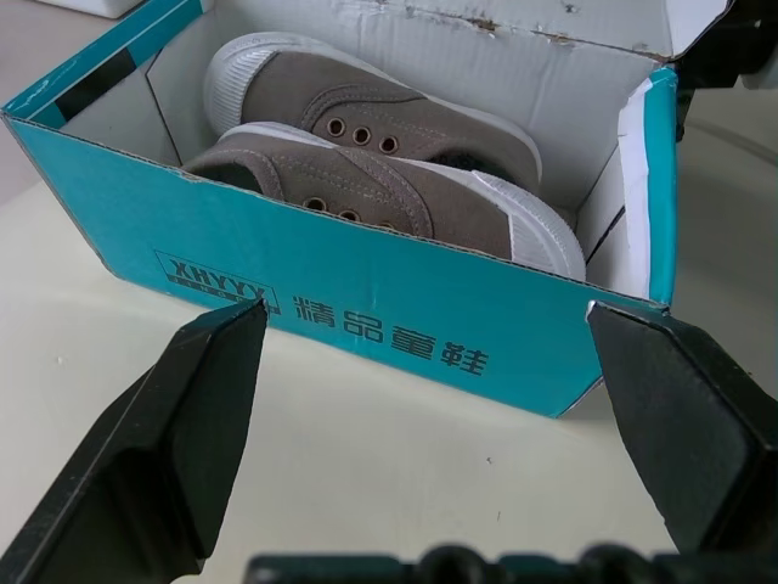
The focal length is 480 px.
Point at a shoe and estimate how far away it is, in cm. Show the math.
Position in the image: (282, 78)
Endpoints: (207, 75), (526, 134)
Size in the image = √((526 − 207)² + (134 − 75)²) = 324 px
Physical size ≈ 15.6 cm
Depth = focal length × physical size / size in the image = 480 × 15.6 / 324 = 23.1 cm
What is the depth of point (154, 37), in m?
0.203
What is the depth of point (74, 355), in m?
0.195
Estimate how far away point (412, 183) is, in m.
0.176
